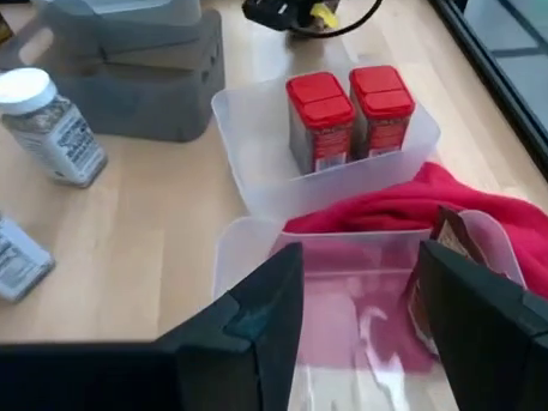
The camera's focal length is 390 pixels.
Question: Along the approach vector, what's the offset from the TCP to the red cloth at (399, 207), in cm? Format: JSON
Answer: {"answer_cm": 18.7}

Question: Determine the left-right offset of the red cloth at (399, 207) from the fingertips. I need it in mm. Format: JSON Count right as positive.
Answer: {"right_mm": 50}

